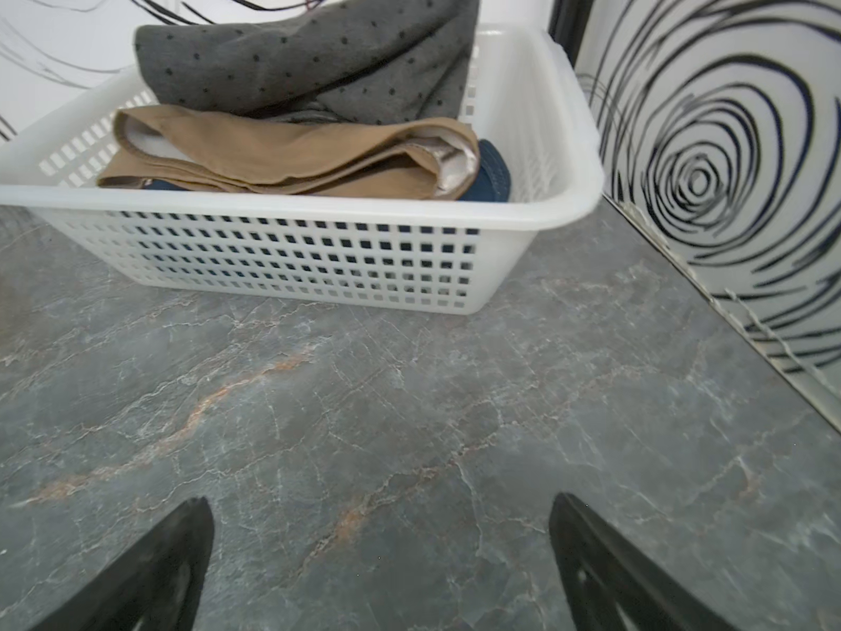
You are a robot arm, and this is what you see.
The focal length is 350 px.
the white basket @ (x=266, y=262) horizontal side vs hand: left
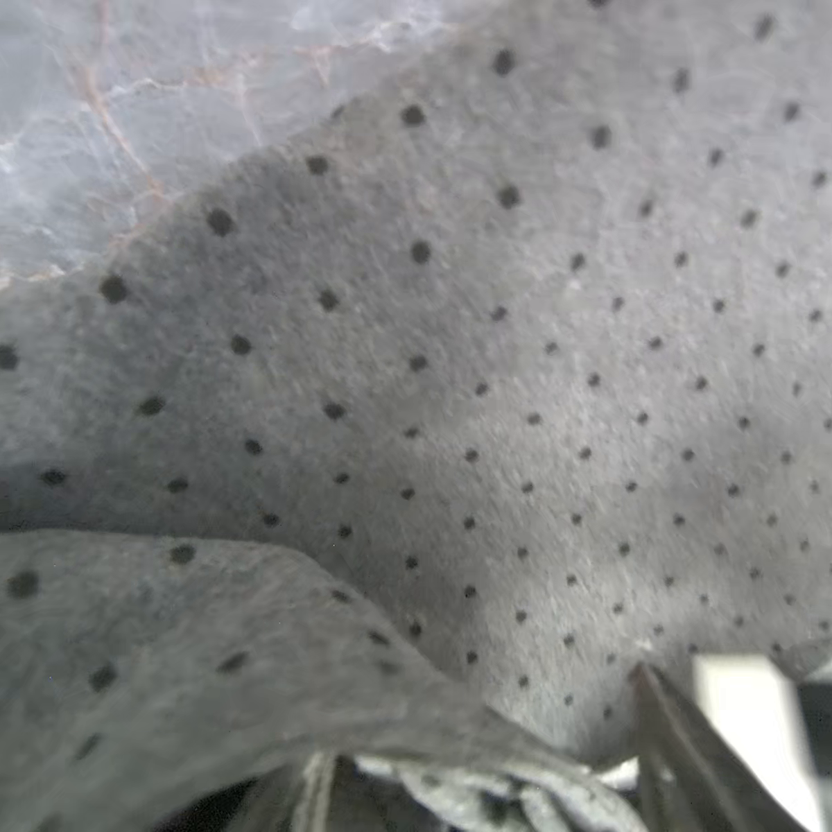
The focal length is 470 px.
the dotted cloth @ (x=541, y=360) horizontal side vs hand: right
